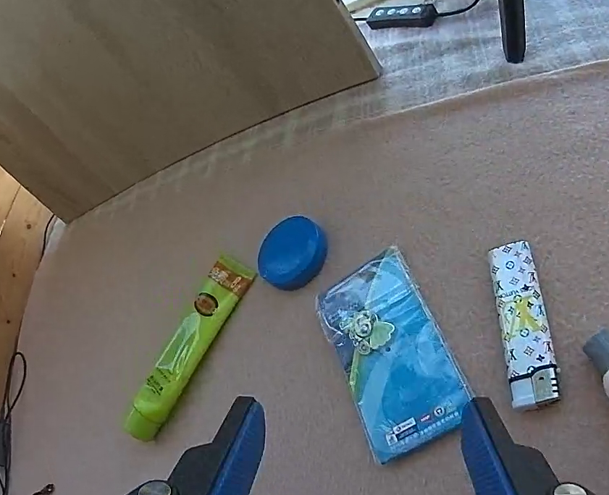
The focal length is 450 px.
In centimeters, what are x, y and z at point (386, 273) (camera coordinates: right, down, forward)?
(4.5, 1.4, 24.6)

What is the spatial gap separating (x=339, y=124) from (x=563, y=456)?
11.09 inches

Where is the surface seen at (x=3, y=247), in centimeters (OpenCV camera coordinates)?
(-50.9, -1.3, 63.0)

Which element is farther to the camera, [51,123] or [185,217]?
[51,123]

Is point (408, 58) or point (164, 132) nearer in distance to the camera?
point (408, 58)

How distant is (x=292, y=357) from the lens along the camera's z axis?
0.885ft

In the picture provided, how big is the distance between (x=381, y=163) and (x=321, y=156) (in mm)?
59

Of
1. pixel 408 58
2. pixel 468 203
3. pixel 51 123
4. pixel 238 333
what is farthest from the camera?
pixel 51 123

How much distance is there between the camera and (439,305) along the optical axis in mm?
226

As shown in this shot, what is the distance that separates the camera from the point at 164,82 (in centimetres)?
39.8

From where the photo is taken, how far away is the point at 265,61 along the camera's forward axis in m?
0.357

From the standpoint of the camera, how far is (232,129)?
431mm

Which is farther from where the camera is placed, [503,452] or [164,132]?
[164,132]

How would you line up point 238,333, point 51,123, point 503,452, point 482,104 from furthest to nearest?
point 51,123 > point 238,333 > point 482,104 > point 503,452

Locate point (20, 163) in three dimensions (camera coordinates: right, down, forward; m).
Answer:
(-0.416, -0.131, 0.550)

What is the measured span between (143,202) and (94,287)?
115 mm

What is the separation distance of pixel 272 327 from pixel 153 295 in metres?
0.161

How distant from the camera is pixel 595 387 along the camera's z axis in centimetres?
15.9

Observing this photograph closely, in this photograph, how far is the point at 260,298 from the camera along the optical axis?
30.9cm

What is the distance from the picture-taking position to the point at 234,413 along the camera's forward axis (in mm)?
108

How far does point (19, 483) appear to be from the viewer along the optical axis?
1.464ft

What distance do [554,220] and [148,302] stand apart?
341 millimetres

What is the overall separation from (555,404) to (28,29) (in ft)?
1.776
